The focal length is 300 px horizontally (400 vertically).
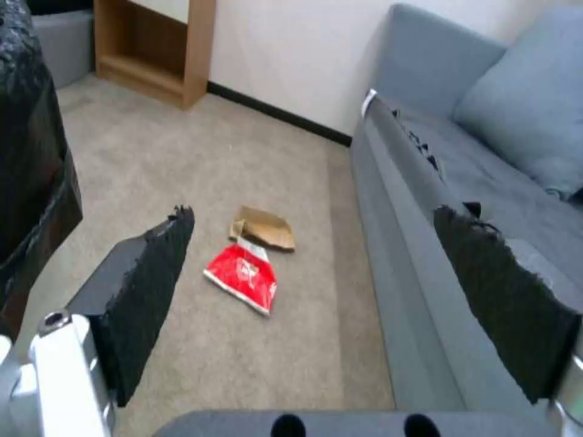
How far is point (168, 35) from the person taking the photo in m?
1.496

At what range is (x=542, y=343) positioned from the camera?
79 mm

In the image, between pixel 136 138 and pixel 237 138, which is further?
pixel 237 138

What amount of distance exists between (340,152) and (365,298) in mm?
873

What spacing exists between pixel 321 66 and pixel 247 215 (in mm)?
978

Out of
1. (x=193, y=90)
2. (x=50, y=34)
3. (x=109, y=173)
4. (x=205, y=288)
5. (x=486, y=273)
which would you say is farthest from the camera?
(x=193, y=90)

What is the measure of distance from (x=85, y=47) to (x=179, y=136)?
53.6 cm

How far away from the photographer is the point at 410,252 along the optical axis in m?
0.635

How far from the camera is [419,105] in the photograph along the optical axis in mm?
1400

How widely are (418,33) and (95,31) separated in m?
1.404

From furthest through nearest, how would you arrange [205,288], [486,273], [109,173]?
[109,173], [205,288], [486,273]

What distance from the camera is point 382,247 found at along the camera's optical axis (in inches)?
32.49

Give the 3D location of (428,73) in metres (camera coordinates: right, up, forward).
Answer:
(0.630, 0.509, 1.360)

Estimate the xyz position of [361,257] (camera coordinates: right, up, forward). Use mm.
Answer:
(218, -87, 936)

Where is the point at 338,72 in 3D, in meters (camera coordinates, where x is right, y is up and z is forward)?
(0.242, 0.579, 1.539)

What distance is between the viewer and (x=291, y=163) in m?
1.281

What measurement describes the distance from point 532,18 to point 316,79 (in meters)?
1.022

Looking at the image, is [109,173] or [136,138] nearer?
[109,173]

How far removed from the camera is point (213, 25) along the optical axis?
4.886 feet

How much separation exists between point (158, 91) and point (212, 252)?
84.6cm

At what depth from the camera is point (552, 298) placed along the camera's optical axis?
0.076 meters

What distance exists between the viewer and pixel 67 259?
1.980 ft

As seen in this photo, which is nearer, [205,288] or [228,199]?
[205,288]
